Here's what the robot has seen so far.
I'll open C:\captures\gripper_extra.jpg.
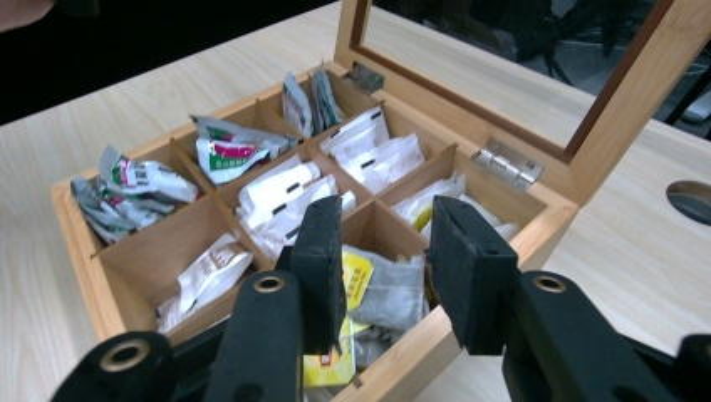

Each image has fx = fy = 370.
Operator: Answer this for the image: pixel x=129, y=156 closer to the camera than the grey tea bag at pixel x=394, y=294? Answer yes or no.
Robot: no
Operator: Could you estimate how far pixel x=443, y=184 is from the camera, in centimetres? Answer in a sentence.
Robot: It's roughly 23.5 cm from the lens.
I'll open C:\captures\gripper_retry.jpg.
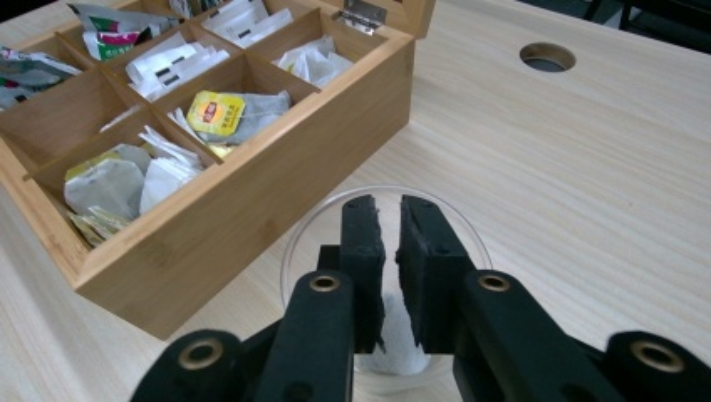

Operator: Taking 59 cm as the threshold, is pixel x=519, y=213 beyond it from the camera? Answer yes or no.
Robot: no
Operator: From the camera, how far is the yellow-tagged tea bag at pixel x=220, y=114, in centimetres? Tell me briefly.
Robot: Looks like 22.2 cm.
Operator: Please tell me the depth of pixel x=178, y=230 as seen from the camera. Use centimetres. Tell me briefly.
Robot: 17.0 cm.
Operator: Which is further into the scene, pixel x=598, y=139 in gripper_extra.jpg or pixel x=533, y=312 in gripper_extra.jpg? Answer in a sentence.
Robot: That's pixel x=598, y=139 in gripper_extra.jpg.
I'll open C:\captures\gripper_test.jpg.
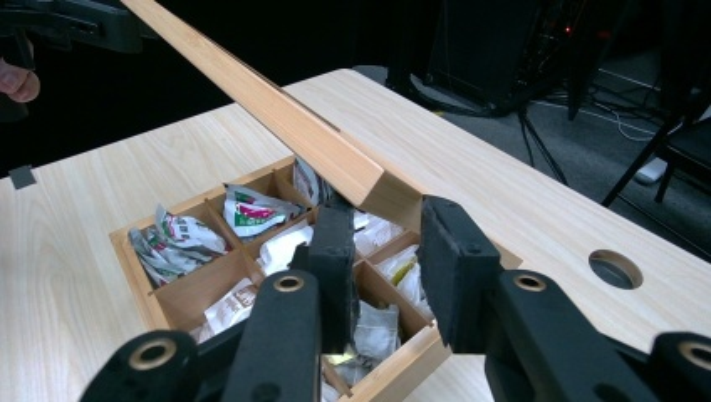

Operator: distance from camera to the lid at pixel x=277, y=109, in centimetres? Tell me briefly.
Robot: Estimated at 12.6 cm.
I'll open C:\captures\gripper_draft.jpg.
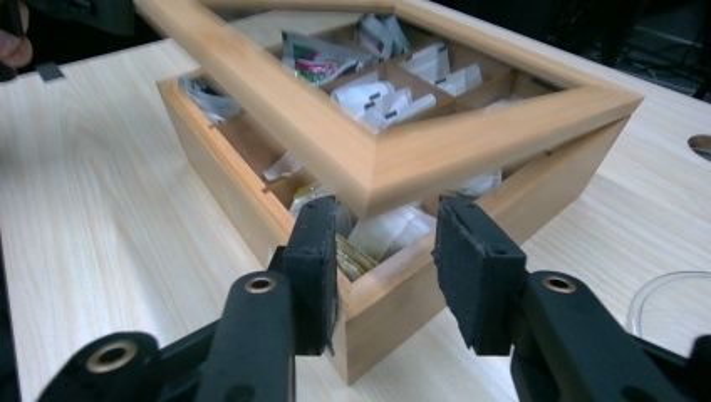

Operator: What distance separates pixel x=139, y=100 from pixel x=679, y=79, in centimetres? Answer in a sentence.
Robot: My estimate is 217.6 cm.
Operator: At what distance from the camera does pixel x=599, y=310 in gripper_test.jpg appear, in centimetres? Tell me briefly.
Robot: Around 33.7 cm.
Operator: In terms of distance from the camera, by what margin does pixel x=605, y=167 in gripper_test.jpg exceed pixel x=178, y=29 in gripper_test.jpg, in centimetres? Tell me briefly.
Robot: 131.1 cm more distance.
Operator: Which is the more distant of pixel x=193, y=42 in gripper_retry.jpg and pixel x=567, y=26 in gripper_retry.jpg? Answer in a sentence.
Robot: Pixel x=567, y=26 in gripper_retry.jpg is more distant.
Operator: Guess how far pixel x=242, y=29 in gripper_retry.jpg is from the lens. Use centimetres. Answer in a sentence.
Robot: I'd estimate 29.2 cm.
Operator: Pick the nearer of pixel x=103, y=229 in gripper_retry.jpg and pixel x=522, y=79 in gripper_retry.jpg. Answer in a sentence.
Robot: Pixel x=103, y=229 in gripper_retry.jpg sits closer.
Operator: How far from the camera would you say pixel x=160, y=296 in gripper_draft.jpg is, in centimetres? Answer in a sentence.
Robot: Pixel x=160, y=296 in gripper_draft.jpg sits about 22.4 cm away.
